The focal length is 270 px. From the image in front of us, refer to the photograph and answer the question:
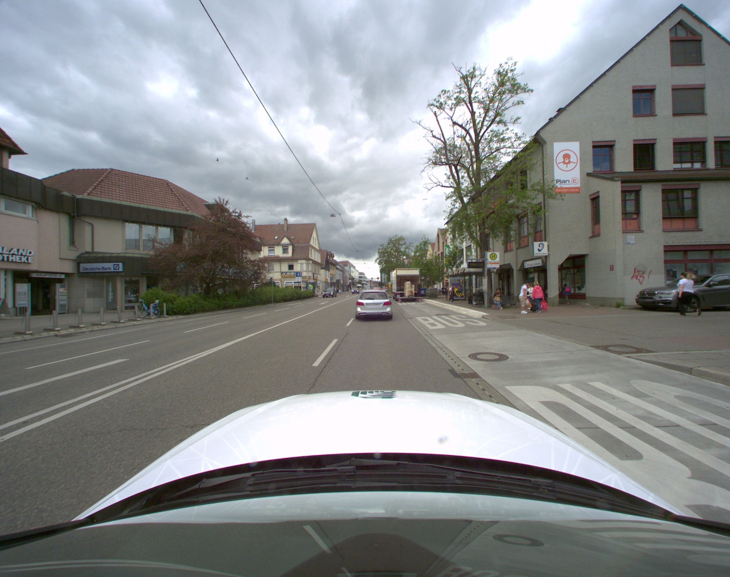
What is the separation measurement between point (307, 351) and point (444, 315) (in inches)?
364

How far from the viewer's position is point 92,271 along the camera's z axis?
763 inches

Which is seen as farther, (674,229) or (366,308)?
(674,229)

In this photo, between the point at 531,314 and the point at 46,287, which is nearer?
the point at 531,314

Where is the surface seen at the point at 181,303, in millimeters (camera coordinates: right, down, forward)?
(-11644, 1018, 16899)

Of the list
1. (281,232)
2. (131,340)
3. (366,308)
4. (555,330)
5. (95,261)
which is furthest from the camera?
(281,232)

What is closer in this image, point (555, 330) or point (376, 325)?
point (555, 330)

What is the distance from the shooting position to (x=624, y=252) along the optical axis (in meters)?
14.6

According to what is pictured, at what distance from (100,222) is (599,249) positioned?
3339 centimetres

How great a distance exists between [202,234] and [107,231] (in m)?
6.90

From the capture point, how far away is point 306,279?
52661 millimetres

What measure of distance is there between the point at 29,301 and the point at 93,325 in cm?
1013

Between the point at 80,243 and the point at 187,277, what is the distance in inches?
368

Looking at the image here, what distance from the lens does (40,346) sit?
8.58 m

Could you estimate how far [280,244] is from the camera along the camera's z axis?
53.0 metres

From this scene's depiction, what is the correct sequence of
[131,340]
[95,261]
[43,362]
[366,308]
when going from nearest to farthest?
[43,362] → [131,340] → [366,308] → [95,261]

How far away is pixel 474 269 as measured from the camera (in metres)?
19.6

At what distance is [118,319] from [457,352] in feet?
60.6

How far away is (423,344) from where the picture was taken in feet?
23.9

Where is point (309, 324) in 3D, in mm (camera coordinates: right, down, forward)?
(-2568, 1585, 11556)

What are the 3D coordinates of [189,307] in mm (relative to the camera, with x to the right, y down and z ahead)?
(-11546, 1309, 17510)

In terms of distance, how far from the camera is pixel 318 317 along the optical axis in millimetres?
14481

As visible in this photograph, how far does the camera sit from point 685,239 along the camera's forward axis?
14.5m
